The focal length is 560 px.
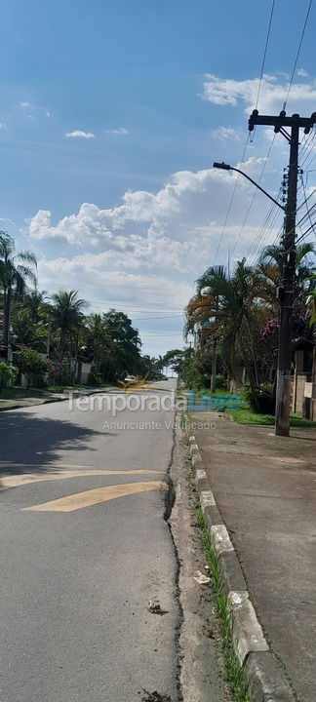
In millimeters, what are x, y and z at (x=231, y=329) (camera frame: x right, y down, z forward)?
(2728, -813, 20781)

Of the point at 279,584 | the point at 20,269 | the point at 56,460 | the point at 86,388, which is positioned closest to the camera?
the point at 279,584

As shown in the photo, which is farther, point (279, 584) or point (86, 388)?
point (86, 388)

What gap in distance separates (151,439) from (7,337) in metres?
21.8

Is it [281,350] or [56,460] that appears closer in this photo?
[56,460]

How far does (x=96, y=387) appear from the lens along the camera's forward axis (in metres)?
54.0

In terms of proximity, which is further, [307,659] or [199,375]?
[199,375]

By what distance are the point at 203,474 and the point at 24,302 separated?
158 feet

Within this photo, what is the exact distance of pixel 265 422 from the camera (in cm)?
1931

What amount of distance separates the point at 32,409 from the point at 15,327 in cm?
2874

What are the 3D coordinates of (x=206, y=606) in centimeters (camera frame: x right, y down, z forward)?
(39, 209, 458)

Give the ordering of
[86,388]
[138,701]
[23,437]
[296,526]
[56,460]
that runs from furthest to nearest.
[86,388]
[23,437]
[56,460]
[296,526]
[138,701]

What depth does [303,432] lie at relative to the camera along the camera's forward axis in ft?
55.5

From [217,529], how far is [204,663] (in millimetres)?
2445

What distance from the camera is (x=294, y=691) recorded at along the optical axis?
2.99 meters

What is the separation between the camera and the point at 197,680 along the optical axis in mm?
3441

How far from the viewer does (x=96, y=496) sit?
25.4 feet

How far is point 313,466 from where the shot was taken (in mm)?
10859

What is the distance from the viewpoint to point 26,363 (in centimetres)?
3519

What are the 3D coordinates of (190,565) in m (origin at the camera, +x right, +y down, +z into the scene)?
(0.33, 2.13, 5.58)

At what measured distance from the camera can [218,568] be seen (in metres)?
5.06

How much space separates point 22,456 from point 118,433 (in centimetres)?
523

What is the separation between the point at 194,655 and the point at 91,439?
10.4 meters
